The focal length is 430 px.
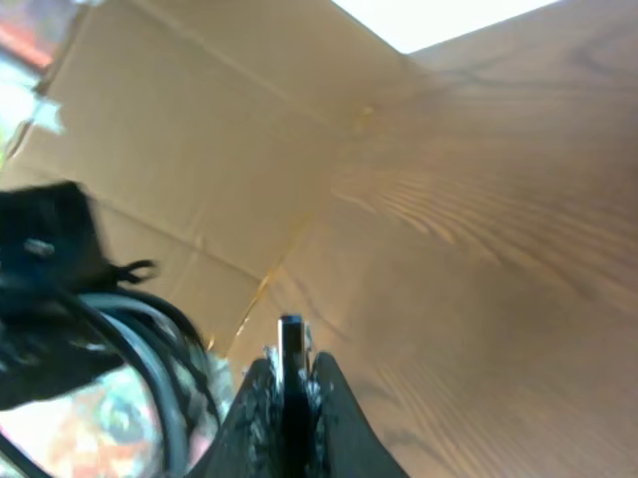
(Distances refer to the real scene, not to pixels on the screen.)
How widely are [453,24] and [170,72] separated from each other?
0.540 meters

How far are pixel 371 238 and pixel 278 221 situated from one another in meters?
0.344

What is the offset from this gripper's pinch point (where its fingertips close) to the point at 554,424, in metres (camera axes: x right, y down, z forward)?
(0.181, 0.102, 0.235)

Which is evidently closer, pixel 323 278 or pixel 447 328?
pixel 447 328

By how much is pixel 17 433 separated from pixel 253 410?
1184 mm

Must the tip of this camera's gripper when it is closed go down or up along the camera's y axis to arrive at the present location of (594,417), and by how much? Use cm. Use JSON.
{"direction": "down", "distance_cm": 8.9}

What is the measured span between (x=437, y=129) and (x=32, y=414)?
3.447 ft

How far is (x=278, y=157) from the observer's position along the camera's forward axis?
3.112 ft

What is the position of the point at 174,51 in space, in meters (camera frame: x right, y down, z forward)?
(-0.290, -0.378, 0.840)

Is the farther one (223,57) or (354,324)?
(223,57)

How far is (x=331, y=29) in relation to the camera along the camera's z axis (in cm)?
91.5

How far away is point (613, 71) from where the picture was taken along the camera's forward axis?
0.445 m

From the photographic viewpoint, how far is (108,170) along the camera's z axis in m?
0.858

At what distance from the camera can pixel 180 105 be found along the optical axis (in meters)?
0.866

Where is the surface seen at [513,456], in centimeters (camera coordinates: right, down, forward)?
(14.9, 16.8, 34.4)

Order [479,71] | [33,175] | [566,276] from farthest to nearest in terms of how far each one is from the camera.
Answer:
[33,175], [479,71], [566,276]

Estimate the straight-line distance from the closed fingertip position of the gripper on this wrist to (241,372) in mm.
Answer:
839

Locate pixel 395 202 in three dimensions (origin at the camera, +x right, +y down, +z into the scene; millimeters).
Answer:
(118, -57, 686)

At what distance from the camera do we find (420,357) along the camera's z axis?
47.8 centimetres

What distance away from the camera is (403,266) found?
1.915 ft

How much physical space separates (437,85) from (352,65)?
10.23 inches

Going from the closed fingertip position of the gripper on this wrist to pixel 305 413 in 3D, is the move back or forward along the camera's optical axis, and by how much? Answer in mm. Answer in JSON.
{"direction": "back", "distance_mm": 25}

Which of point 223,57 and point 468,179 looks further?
point 223,57

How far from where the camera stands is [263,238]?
3.229 feet

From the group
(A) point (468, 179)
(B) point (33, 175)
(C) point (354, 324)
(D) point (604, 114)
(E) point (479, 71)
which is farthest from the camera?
(B) point (33, 175)

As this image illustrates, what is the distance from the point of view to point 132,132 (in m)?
0.853

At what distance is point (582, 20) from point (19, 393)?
2.099ft
